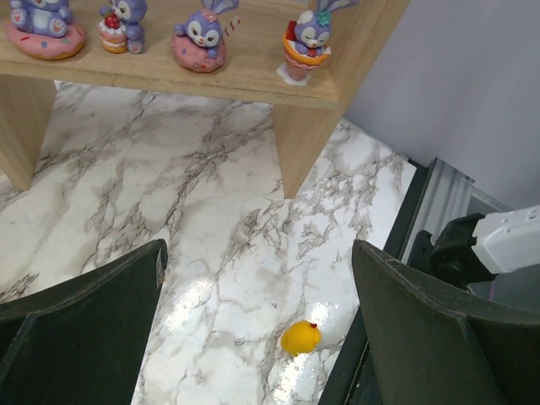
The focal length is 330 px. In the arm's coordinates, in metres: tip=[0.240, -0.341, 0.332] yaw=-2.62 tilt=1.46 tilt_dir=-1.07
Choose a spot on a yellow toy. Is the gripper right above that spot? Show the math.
Yellow toy: pixel (300, 337)
Where the gripper would land: (204, 359)
Offset right in the image ≈ 0.111 m
Offset up in the image ≈ 0.022 m
Image right, in the arm's axes = (cos(yaw), sin(yaw)) = (cos(-2.62), sin(-2.62)) = (-0.867, -0.498)
Image up, in the arm's axes = (-sin(yaw), cos(yaw)) = (0.498, -0.867)
Move = offset right × image right + offset up × image up = 0.111 × (-0.867, -0.498) + 0.022 × (0.498, -0.867) = (-0.085, -0.074) m
New position = tip + move = (0.240, -0.341) + (-0.085, -0.074) = (0.155, -0.415) m
Distance to move = √((-0.085)² + (-0.074)²) = 0.113 m
Lined up (within 0.02 m)? 0.113 ≥ 0.02, so no
